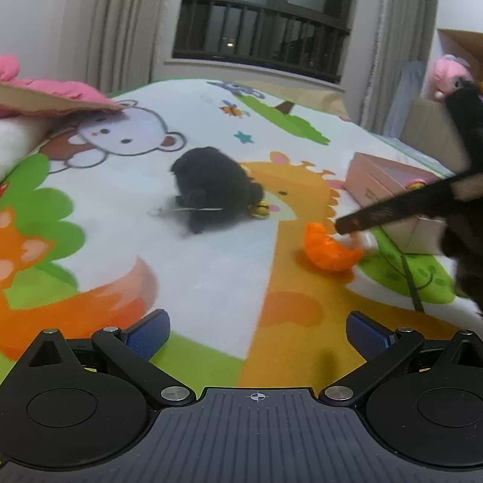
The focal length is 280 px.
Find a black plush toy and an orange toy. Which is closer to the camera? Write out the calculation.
Black plush toy: at (217, 190), depth ~ 25.9 cm
Orange toy: at (325, 252), depth ~ 23.2 cm
Depths: 23.2 < 25.9
Closer: orange toy
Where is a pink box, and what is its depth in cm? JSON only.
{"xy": [374, 178], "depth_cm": 37.1}
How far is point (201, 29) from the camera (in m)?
1.585
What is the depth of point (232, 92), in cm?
65.2
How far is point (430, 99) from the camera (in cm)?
130.2
